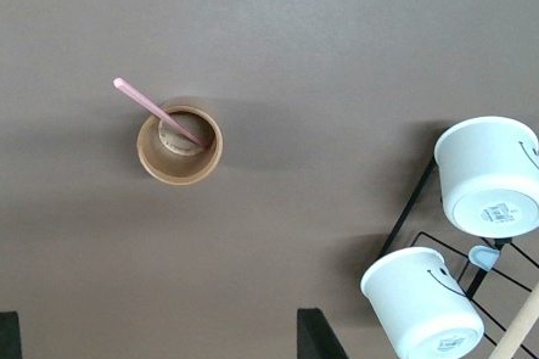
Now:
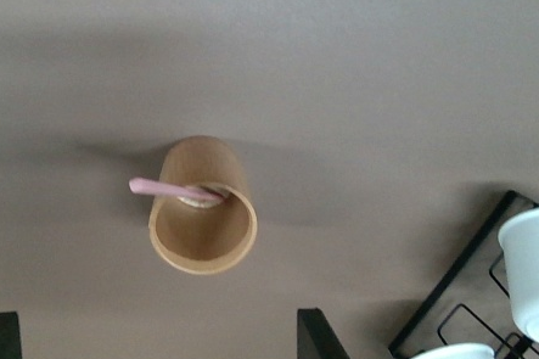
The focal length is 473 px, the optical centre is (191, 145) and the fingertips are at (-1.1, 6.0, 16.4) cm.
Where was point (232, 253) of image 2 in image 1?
[205, 169]
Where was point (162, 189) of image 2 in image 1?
[144, 100]
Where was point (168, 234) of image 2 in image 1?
[154, 160]
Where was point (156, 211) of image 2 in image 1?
[143, 134]
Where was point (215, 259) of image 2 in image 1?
[192, 175]
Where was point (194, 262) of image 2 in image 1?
[175, 178]
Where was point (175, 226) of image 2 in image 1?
[161, 160]
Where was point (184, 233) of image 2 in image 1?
[168, 165]
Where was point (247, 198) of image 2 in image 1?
[217, 124]
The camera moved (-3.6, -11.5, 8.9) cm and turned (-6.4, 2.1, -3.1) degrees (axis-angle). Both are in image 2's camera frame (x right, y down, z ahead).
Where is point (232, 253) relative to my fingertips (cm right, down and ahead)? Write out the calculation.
Match in image 1: (205, 169)
Lens distortion: small
Corrected for the turn = (205, 169) rotated by (6.4, -2.1, 3.1) degrees = (188, 116)
Shift in y = 116 - 253 = -137 px
Pixels from centre = 116 - 145 = -29 px
Depth = (focal length * move down - pixels from centre * move ahead) / shift = (473 * (-11.5) - (-29) * 8.9) / (-137) = (-5439.5 - (-258.1)) / (-137) = -5181.4 / (-137) = 37.8 cm
Right of the camera = (x - centre x) * depth / focal length = (232 - 191) * 37.8 / 473 = 3.3 cm
Down from the camera = (y - centre y) * depth / focal length = (253 - 145) * 37.8 / 473 = 8.6 cm
Offset = (right, down, depth) - fingertips = (3.3, 8.6, 37.8) - (-1.1, 6.0, 16.4) = (4.4, 2.6, 21.4) cm
Between the fingers? no
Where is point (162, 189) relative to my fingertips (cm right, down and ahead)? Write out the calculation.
Match in image 1: (144, 100)
Lens distortion: small
Corrected for the turn = (144, 100) rotated by (6.4, -2.1, 3.1) degrees = (129, 43)
Shift in y = 43 - 189 = -146 px
Pixels from centre = 43 - 145 = -102 px
Depth = (focal length * move down - pixels from centre * move ahead) / shift = (473 * (-11.5) - (-102) * 8.9) / (-146) = (-5439.5 - (-907.8)) / (-146) = -4531.7 / (-146) = 31.0 cm
Right of the camera = (x - centre x) * depth / focal length = (162 - 191) * 31.0 / 473 = -1.9 cm
Down from the camera = (y - centre y) * depth / focal length = (189 - 145) * 31.0 / 473 = 2.9 cm
Offset = (right, down, depth) - fingertips = (-1.9, 2.9, 31.0) - (-1.1, 6.0, 16.4) = (-0.8, -3.1, 14.6) cm
Between the fingers? no
